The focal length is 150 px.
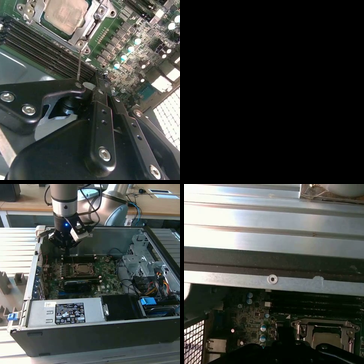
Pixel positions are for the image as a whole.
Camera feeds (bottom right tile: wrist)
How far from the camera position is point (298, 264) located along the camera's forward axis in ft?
0.244

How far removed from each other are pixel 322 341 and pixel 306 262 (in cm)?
17.7

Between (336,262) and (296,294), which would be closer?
(336,262)

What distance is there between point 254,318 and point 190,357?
9.0 cm

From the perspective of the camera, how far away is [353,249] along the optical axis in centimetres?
24.9

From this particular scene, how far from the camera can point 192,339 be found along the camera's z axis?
0.159m

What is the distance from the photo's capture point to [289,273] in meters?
0.075

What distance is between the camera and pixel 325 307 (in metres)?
0.219

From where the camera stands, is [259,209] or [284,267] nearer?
[284,267]

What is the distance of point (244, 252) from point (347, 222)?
239mm

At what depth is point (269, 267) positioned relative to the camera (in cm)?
7.5

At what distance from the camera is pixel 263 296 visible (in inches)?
8.67

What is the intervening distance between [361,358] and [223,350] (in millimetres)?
162

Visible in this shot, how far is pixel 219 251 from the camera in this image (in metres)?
0.075

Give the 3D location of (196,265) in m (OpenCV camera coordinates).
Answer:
(-0.039, -0.005, 0.076)

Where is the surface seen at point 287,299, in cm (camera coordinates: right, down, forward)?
(2.0, 3.8, 22.1)

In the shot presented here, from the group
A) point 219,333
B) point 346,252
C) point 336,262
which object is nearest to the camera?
point 336,262
